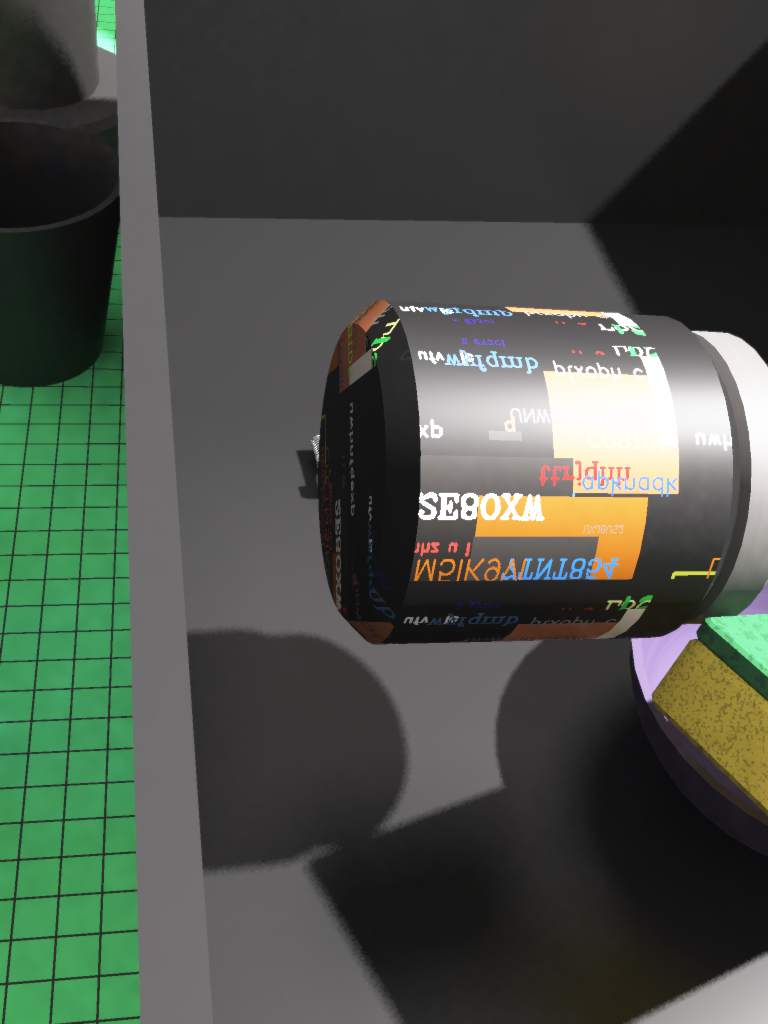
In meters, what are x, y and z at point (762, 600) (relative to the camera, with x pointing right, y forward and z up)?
(0.138, 0.414, -0.032)

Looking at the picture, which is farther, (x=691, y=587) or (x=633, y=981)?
(x=633, y=981)

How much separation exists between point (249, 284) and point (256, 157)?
71mm

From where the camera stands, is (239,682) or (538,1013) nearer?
(538,1013)

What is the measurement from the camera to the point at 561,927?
341 millimetres

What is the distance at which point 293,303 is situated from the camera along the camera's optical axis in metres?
0.55

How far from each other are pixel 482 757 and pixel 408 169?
34.0cm

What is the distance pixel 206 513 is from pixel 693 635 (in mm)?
189

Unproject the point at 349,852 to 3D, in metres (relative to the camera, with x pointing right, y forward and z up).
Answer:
(-0.011, 0.350, -0.105)

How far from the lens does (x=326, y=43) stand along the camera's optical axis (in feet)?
1.77

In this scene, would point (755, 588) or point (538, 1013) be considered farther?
point (538, 1013)

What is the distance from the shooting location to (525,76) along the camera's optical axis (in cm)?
57.0

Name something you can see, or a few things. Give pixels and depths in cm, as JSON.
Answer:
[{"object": "jar", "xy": [540, 474], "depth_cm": 24.8}]

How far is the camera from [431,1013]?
1.043 ft

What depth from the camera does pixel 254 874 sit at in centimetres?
34.1

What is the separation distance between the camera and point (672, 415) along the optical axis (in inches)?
10.19

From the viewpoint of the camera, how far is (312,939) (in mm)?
329

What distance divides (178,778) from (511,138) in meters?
0.53
